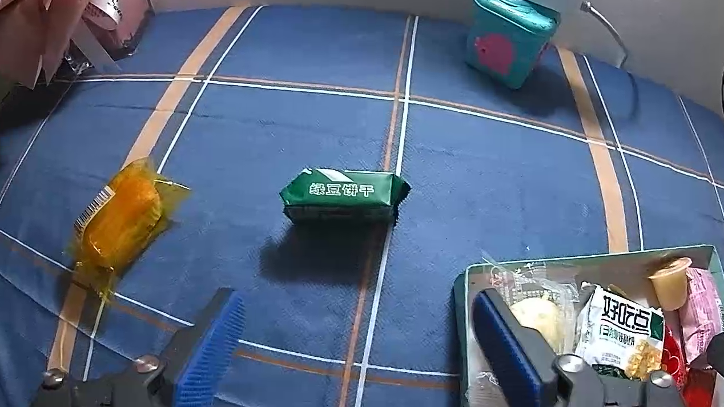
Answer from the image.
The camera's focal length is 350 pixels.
### Length of the straight line joining the yellow snack packet at pixel x=133, y=208 and the green snack packet at pixel x=317, y=193?
a. 43mm
b. 24mm
c. 137mm
d. 76mm
c. 137mm

### Jaw opening for the green snack packet at pixel x=317, y=193?
a. 31mm
b. 19mm
a. 31mm

### Give the true size of the green snack packet at pixel x=317, y=193 along its longest axis.
a. 80mm
b. 151mm
a. 80mm

### If you measured from the camera, would the teal box at pixel x=510, y=33 or the green snack packet at pixel x=317, y=193 be closer?
a. the green snack packet
b. the teal box
a. the green snack packet

